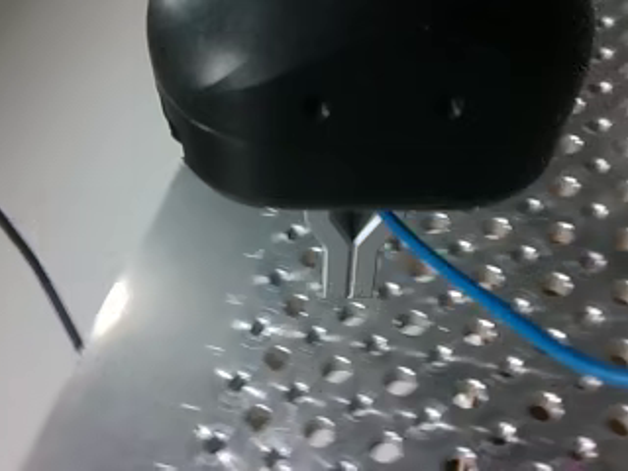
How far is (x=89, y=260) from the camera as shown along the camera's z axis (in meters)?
0.236

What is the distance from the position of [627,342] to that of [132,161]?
0.205 m

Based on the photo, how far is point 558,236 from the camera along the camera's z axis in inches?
7.75

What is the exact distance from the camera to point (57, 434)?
193mm

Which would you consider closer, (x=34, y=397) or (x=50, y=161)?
(x=34, y=397)

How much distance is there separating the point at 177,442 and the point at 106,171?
0.134 metres

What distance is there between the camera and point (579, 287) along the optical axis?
0.606 feet

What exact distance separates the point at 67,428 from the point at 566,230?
176 millimetres

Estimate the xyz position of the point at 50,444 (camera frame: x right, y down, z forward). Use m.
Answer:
(-0.086, 0.068, 0.191)

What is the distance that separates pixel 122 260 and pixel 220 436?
0.087 m

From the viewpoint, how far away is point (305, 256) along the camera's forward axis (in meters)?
0.214

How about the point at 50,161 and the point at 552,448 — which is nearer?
the point at 552,448

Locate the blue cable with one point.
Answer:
(513,320)

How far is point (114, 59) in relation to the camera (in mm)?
318

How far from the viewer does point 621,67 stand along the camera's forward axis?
23.5 centimetres

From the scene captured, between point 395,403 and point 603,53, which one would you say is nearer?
point 395,403

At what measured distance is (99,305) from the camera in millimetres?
221

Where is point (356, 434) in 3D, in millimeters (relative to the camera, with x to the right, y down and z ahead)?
(12, 58, 172)
